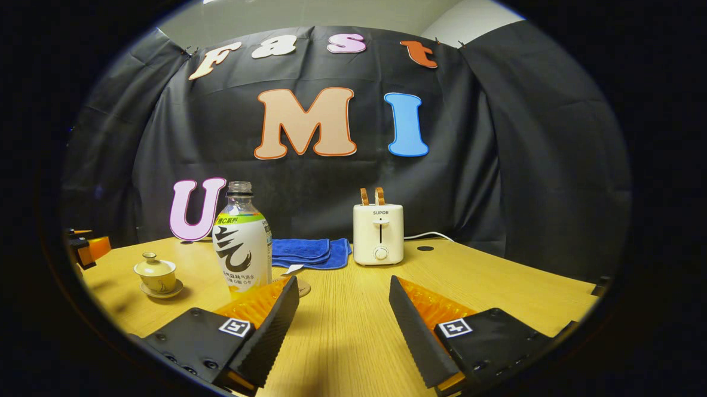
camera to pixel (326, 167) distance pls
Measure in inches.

Approx. 33.5 in.

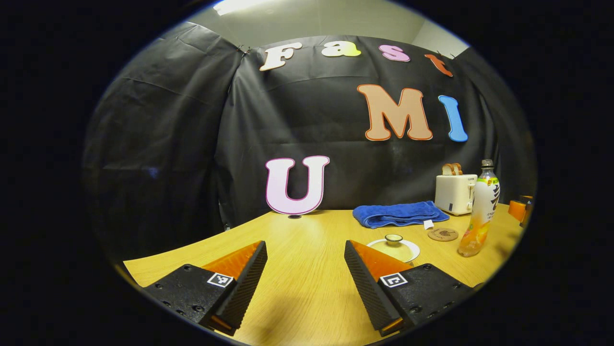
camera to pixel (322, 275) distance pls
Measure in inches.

Approx. 8.0 in.

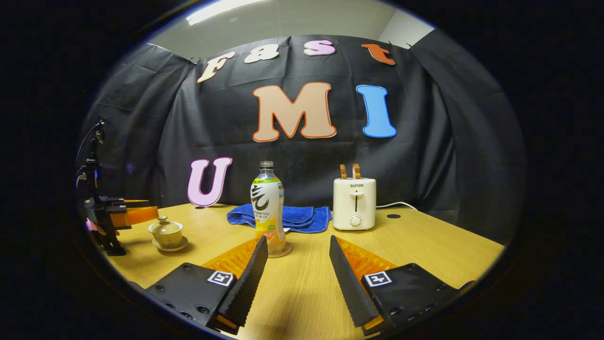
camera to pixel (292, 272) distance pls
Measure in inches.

Approx. 8.5 in.

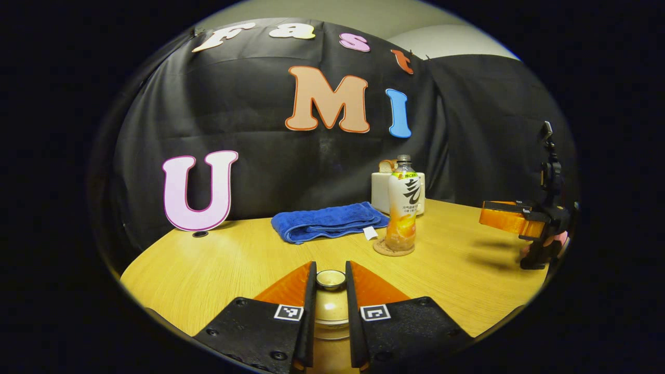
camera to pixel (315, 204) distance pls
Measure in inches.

Approx. 24.8 in.

